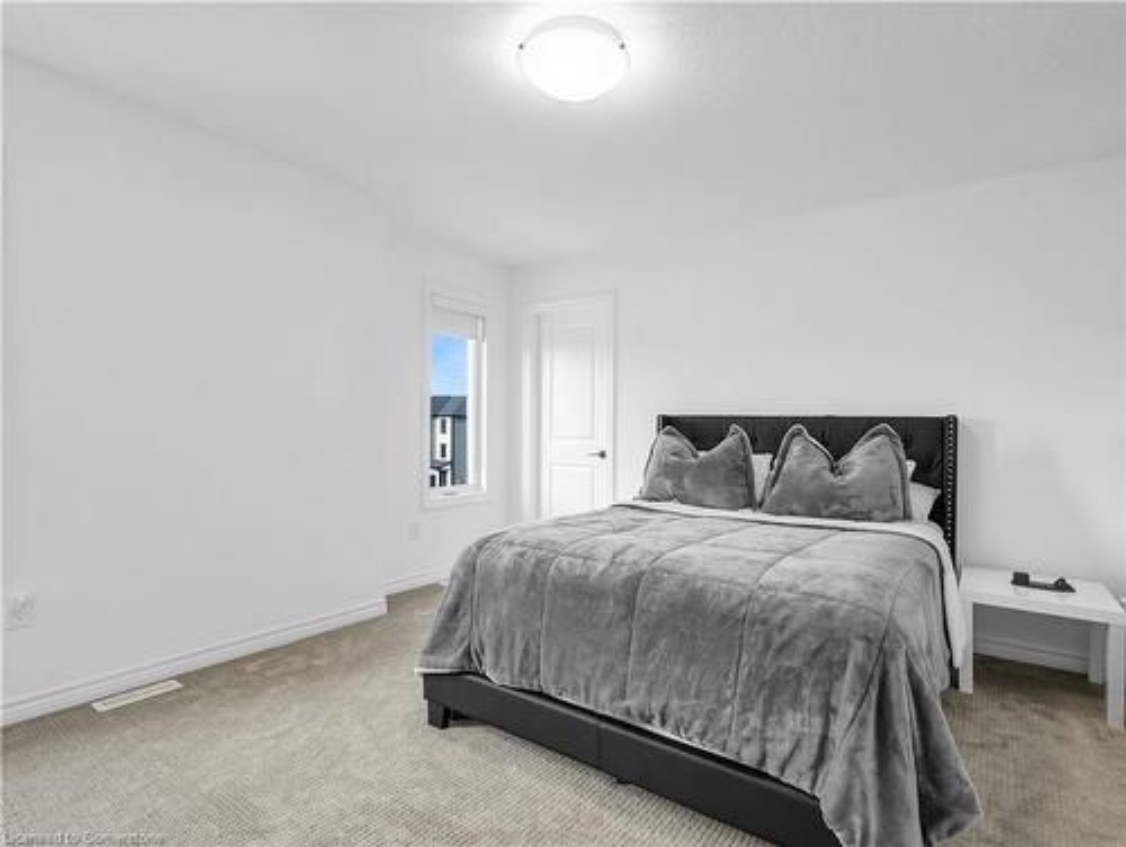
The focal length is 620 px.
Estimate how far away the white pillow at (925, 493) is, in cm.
317.6
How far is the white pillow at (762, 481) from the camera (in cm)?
352.7
